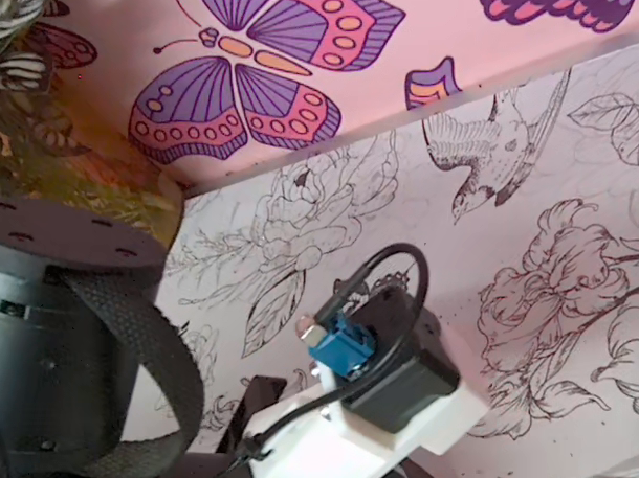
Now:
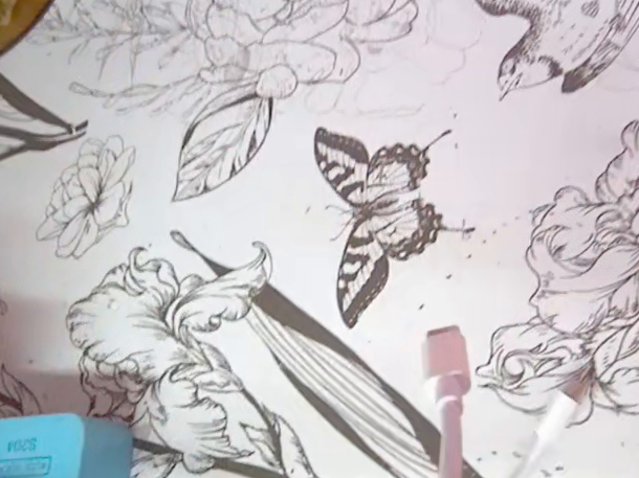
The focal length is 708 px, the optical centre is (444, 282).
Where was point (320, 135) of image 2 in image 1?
[336, 284]
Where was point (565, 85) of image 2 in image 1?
[497, 200]
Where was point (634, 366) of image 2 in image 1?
[558, 381]
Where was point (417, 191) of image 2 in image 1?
hidden
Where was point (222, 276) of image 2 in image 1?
hidden
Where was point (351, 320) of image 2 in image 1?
hidden
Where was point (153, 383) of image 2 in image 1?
out of view
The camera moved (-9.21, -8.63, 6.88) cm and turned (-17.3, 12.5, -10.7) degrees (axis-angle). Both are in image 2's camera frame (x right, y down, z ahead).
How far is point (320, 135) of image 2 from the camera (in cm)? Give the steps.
In image 1: (336, 284)
Lens distortion: small, but non-square pixels can throw off triangulation
Depth by eye ≈ 34.6 cm
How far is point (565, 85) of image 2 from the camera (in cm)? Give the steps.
In image 1: (497, 200)
Lens distortion: small, but non-square pixels can throw off triangulation
Depth by eye ≈ 32.0 cm
